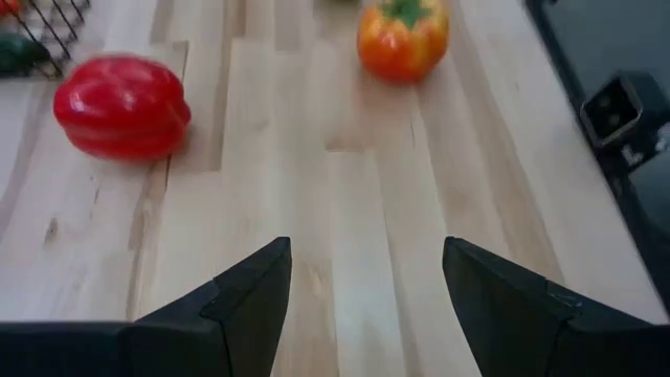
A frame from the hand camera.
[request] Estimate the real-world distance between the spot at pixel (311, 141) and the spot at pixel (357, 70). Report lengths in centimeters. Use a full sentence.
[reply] Between the spot at pixel (311, 141) and the spot at pixel (357, 70), the distance is 9.2 cm.
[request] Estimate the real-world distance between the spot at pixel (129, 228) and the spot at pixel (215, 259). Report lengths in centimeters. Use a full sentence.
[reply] Between the spot at pixel (129, 228) and the spot at pixel (215, 259), the distance is 7.5 cm.
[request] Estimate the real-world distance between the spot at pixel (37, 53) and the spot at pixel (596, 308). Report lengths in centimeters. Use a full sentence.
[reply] Between the spot at pixel (37, 53) and the spot at pixel (596, 308), the distance is 45.5 cm.
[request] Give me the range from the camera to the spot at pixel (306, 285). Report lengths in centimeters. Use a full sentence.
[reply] The spot at pixel (306, 285) is at a depth of 24.4 cm.
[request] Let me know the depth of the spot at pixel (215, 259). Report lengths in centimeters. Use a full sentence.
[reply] The spot at pixel (215, 259) is at a depth of 25.2 cm.
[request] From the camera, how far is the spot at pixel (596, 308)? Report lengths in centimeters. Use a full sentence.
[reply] Looking through the camera, the spot at pixel (596, 308) is about 6.1 cm away.
